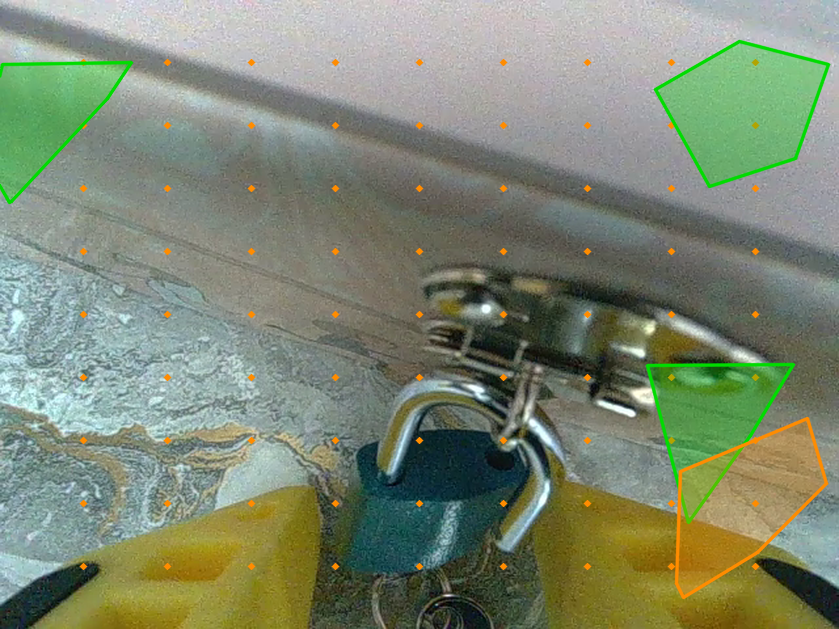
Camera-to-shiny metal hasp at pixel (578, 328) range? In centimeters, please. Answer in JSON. {"result_cm": 4.7}
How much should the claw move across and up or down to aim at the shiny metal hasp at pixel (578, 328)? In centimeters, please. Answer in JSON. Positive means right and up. {"right_cm": 1.3, "up_cm": 5.1}
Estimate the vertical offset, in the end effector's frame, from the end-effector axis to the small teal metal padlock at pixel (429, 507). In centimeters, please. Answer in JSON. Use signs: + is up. {"up_cm": 1.9}
